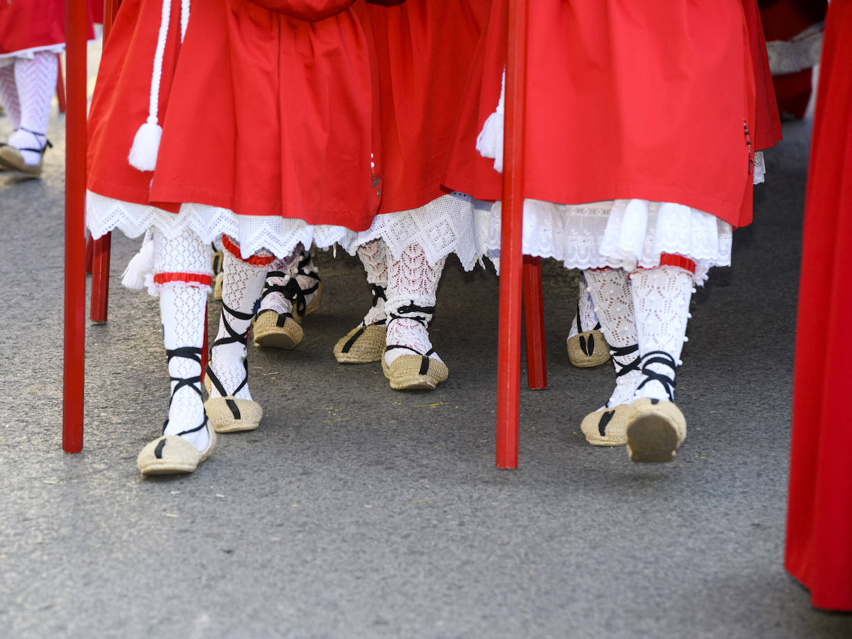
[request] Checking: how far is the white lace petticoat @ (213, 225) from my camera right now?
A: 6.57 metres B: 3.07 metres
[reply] B: 3.07 metres
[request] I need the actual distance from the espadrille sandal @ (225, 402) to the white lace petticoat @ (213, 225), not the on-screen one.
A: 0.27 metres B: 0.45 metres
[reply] B: 0.45 metres
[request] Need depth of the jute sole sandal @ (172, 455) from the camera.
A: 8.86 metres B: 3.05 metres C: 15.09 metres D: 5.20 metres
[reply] B: 3.05 metres
